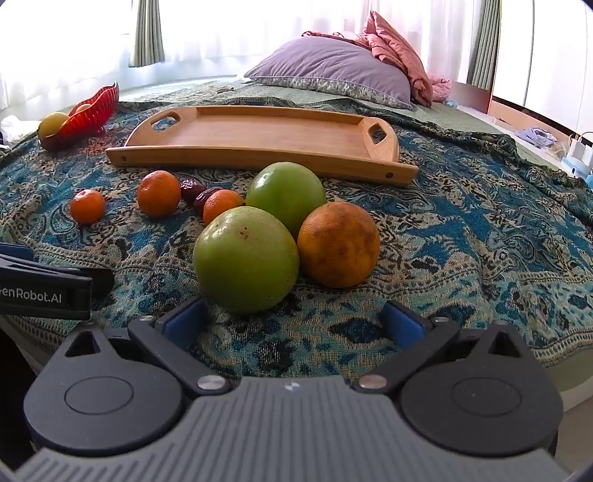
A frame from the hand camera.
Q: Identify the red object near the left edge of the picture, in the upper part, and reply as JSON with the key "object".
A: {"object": "red openwork basket or bowl"}
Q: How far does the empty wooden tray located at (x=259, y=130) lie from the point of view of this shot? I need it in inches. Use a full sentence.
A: The distance between the lens and the empty wooden tray located at (x=259, y=130) is 15.6 inches.
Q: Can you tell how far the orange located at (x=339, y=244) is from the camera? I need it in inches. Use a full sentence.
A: The orange located at (x=339, y=244) sits 5.7 inches from the camera.
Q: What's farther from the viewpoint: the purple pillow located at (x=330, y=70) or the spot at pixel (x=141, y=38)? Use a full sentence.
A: When the purple pillow located at (x=330, y=70) and the spot at pixel (x=141, y=38) are compared by camera distance, the farther is the spot at pixel (x=141, y=38).
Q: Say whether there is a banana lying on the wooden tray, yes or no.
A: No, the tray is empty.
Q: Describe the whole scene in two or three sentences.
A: A black and grey gripper faces a bed covered with a blue-green patterned cloth, on which green and orange fruits and a few dark red ones are grouped. Behind them are an empty wooden tray, a red openwork container with yellow fruit, and a purple pillow with pink fabric beside it. Bright, sheer-curtained windows fill the background.
